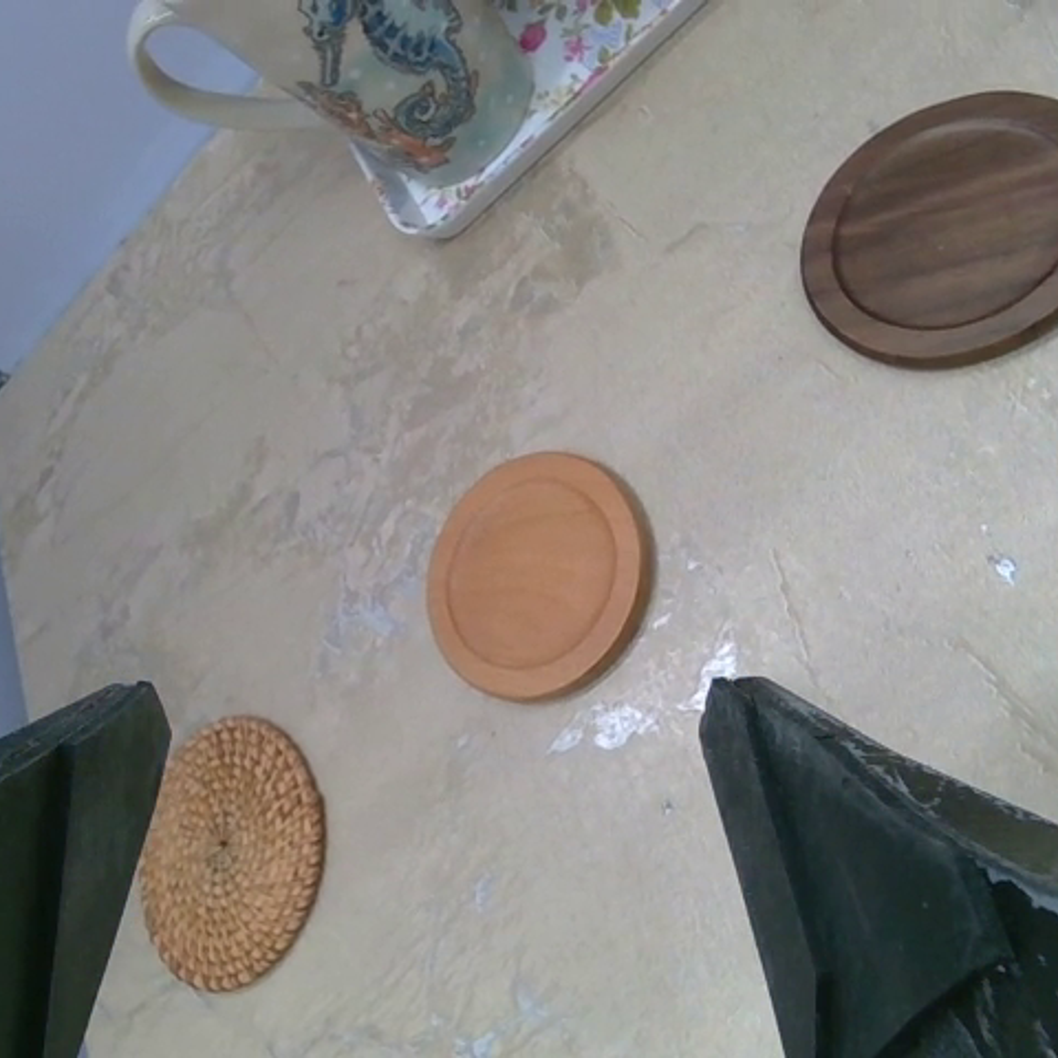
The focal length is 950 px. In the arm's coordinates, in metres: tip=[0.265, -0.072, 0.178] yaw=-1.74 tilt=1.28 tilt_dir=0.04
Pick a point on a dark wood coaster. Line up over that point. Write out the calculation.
Dark wood coaster: pixel (964, 230)
Where the gripper would land: (784, 801)
Gap right in the image ≈ 0.077 m
Gap up in the image ≈ 0.159 m
Image right, in the arm's axes = (cos(yaw), sin(yaw)) = (cos(-1.74), sin(-1.74)) = (-0.168, -0.986)
Image up, in the arm's axes = (-sin(yaw), cos(yaw)) = (0.986, -0.168)
Move = gap right × image right + gap up × image up = 0.077 × (-0.168, -0.986) + 0.159 × (0.986, -0.168) = (0.144, -0.103) m
Goal = tip + move = (0.265, -0.072) + (0.144, -0.103) = (0.409, -0.175) m
Length of the move = √(0.144² + (-0.103)²) = 0.177 m
Lined up to begin with (within 0.02 m)? 0.177 ≥ 0.02, so no
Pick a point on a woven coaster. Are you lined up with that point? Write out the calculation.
Woven coaster: pixel (230, 865)
Where the gripper would land: (784, 801)
Gap right in the image ≈ -0.227 m
Gap up in the image ≈ -0.011 m
Image right, in the arm's axes = (cos(yaw), sin(yaw)) = (cos(-1.74), sin(-1.74)) = (-0.168, -0.986)
Image up, in the arm's axes = (-sin(yaw), cos(yaw)) = (0.986, -0.168)
Move = gap right × image right + gap up × image up = -0.227 × (-0.168, -0.986) + (-0.011) × (0.986, -0.168) = (0.027, 0.226) m
Goal = tip + move = (0.265, -0.072) + (0.027, 0.226) = (0.292, 0.154) m
Length of the move = √(0.027² + 0.226²) = 0.228 m
Lined up (within 0.02 m)? 0.228 ≥ 0.02, so no
